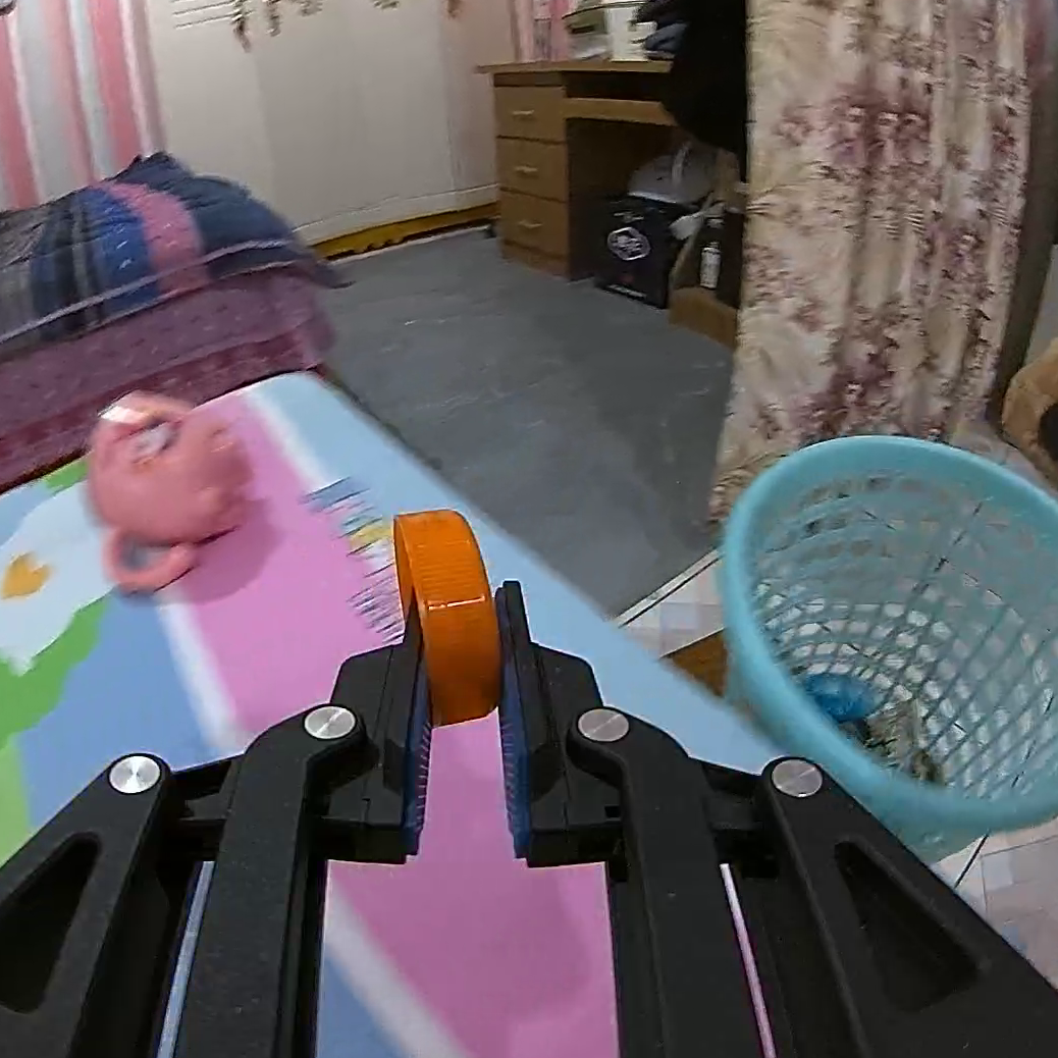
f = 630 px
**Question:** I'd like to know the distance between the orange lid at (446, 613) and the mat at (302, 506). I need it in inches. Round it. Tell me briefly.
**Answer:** The straight-line distance between the orange lid at (446, 613) and the mat at (302, 506) is 10 inches.

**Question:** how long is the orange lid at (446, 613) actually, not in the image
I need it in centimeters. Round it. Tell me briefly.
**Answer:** Tip to tip, the orange lid at (446, 613) measures about 4 centimeters.

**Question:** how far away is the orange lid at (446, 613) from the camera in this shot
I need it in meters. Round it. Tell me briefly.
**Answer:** The orange lid at (446, 613) has a depth from the camera of 0.09 meters.

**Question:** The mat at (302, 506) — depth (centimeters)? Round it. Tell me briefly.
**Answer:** The z-distance from the camera to the mat at (302, 506) is 34 centimeters.

